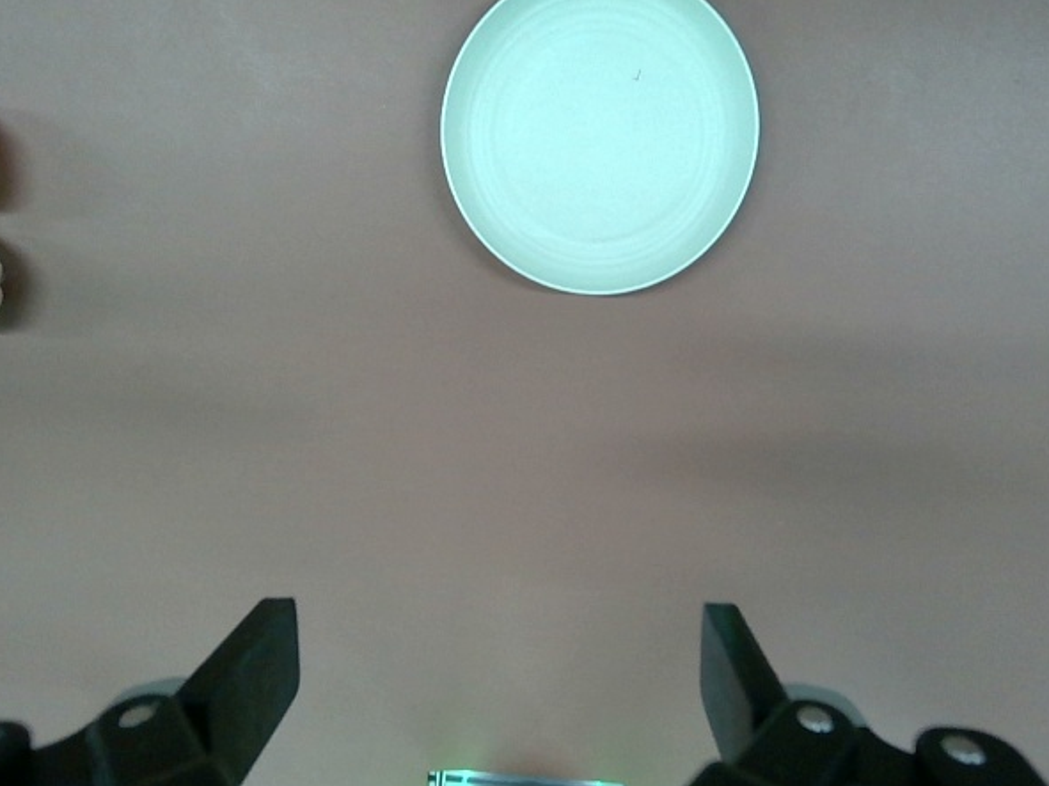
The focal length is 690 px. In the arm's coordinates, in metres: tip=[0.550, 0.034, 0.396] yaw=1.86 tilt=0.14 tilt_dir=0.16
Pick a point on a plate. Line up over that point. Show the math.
Plate: pixel (600, 116)
Going straight down, the gripper lands at: (540, 321)
Error right in the image ≈ 0.046 m
Error up in the image ≈ 0.152 m
Image right, in the arm's axes = (cos(yaw), sin(yaw)) = (cos(1.86), sin(1.86)) = (-0.285, 0.958)
Image up, in the arm's axes = (-sin(yaw), cos(yaw)) = (-0.958, -0.285)
Move = error right × image right + error up × image up = 0.046 × (-0.285, 0.958) + 0.152 × (-0.958, -0.285) = (-0.159, 0.001) m
Target = tip + move = (0.550, 0.034) + (-0.159, 0.001) = (0.391, 0.035) m
Distance to move = √((-0.159)² + 0.001²) = 0.159 m
Lined up to begin with (within 0.02 m)? 0.159 ≥ 0.02, so no
